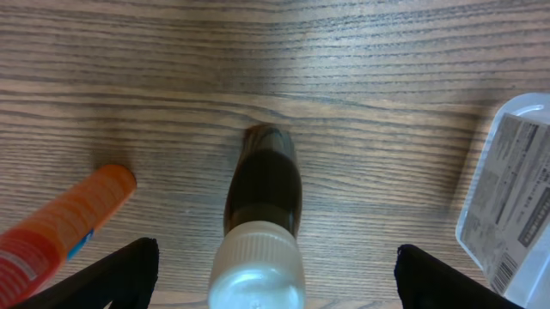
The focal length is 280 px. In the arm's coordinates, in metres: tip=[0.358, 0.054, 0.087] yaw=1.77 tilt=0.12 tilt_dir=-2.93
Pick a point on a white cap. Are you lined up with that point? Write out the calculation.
White cap: at (258, 264)
Going straight down, the gripper lands at: (273, 253)
Gap right in the picture ≈ -0.004 m
Gap up in the picture ≈ 0.006 m, after correcting for the viewing angle (in raw pixels, the point is below the landing spot)
Picture right, in the arm's axes = (cos(yaw), sin(yaw)) = (cos(1.77), sin(1.77)) = (-0.198, 0.980)
Picture up, in the arm's axes = (-sin(yaw), cos(yaw)) = (-0.980, -0.198)
Move = gap right × picture right + gap up × picture up = -0.004 × (-0.198, 0.980) + 0.006 × (-0.980, -0.198) = (-0.005, -0.005) m
New position = tip + move = (0.358, 0.054) + (-0.005, -0.005) = (0.353, 0.049) m
Distance to move = √((-0.005)² + (-0.005)²) = 0.007 m
Lined up (within 0.02 m)? 0.007 < 0.02, so yes
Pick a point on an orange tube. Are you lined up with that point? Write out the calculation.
Orange tube: at (60, 227)
Going straight down, the gripper lands at: (273, 253)
Gap right in the picture ≈ -0.098 m
Gap up in the picture ≈ -0.011 m, after correcting for the viewing angle (in raw pixels, the point is above the landing spot)
Picture right, in the arm's axes = (cos(yaw), sin(yaw)) = (cos(1.77), sin(1.77)) = (-0.198, 0.980)
Picture up, in the arm's axes = (-sin(yaw), cos(yaw)) = (-0.980, -0.198)
Move = gap right × picture right + gap up × picture up = -0.098 × (-0.198, 0.980) + (-0.011) × (-0.980, -0.198) = (0.030, -0.094) m
New position = tip + move = (0.358, 0.054) + (0.030, -0.094) = (0.388, -0.040) m
Distance to move = √(0.030² + (-0.094)²) = 0.099 m
Lined up (within 0.02 m)? 0.099 ≥ 0.02, so no
